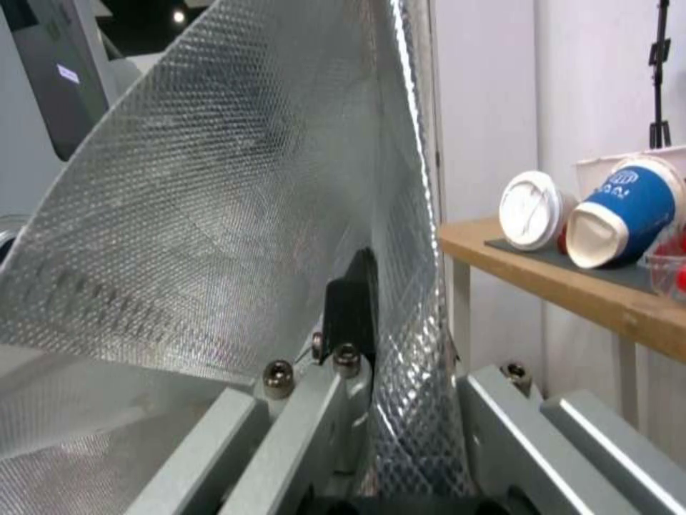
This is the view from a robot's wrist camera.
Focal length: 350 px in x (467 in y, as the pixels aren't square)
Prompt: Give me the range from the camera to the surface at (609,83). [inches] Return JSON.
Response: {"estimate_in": 40.2}

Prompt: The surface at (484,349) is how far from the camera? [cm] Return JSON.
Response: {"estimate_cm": 141.3}

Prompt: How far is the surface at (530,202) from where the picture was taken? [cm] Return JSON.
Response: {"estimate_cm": 48.1}

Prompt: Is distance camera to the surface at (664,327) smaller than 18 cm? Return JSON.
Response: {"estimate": false}

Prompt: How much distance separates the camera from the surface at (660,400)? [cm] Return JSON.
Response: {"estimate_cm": 95.6}

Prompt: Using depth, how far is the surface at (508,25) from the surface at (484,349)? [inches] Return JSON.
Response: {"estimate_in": 36.7}

